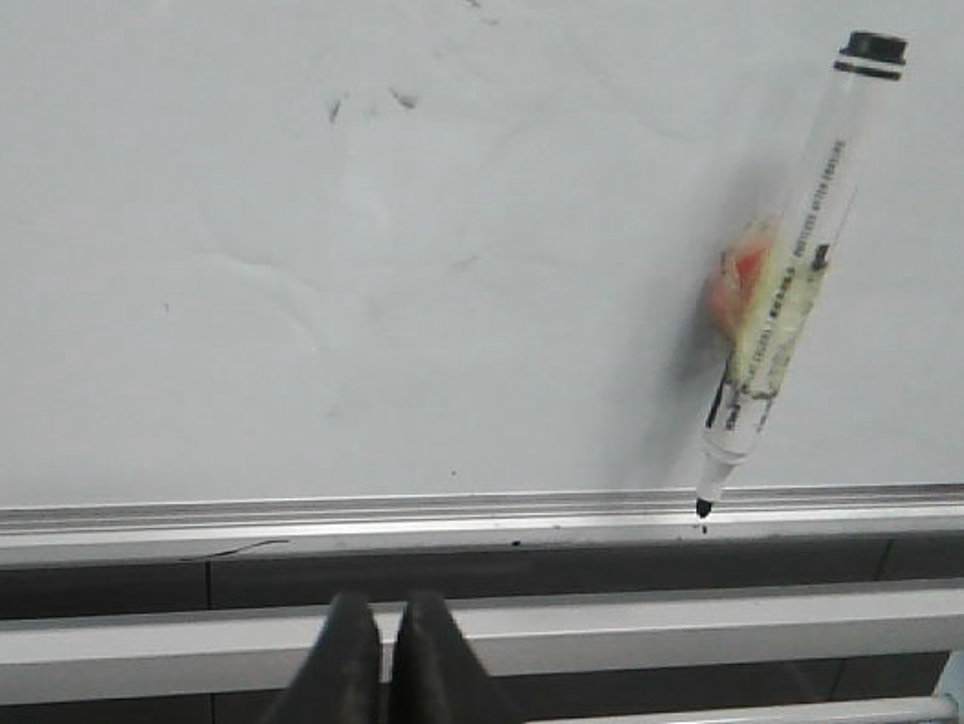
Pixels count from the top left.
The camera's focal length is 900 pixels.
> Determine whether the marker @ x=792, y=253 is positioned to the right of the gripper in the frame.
yes
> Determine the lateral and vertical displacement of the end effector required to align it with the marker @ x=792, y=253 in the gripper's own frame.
10.8 cm to the right / 2.4 cm up
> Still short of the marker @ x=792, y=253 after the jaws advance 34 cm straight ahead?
no
